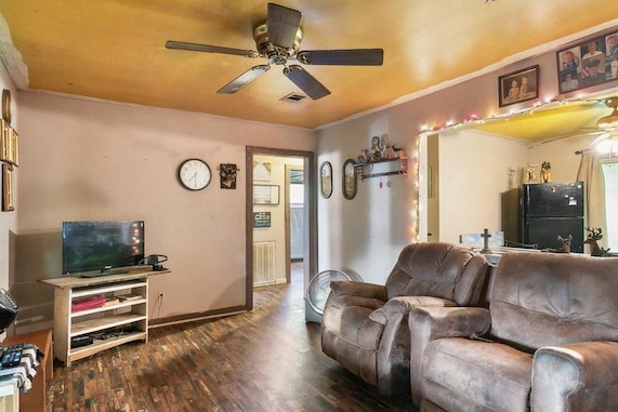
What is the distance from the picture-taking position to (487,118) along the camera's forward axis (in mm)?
2863

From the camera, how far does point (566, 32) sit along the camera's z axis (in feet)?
7.43

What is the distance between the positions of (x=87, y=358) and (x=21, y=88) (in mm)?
2520

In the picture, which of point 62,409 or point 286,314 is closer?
point 62,409

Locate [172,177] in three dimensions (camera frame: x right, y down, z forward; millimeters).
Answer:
(-1551, -320, 4105)

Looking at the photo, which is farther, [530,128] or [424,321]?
[530,128]

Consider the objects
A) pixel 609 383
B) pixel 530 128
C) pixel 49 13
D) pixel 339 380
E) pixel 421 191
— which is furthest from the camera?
pixel 530 128

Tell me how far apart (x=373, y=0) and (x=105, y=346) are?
344cm

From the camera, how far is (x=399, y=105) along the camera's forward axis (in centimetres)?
374

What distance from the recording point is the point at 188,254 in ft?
13.7

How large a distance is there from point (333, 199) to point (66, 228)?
291cm

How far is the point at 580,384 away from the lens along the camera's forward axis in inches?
57.0

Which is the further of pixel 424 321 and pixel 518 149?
pixel 518 149

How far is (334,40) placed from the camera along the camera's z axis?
239 cm

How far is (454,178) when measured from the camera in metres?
4.22

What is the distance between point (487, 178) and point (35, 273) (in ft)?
16.8

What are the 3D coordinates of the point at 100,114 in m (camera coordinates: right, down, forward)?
(-2.15, -0.95, 3.74)

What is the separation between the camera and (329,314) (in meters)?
2.85

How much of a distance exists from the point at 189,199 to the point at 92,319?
1547 millimetres

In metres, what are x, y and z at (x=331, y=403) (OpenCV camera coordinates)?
(0.15, 1.31, 2.31)

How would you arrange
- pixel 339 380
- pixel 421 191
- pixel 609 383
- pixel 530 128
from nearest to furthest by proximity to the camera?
pixel 609 383 < pixel 339 380 < pixel 421 191 < pixel 530 128

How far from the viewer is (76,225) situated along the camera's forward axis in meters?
3.23

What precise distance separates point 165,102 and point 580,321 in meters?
3.96
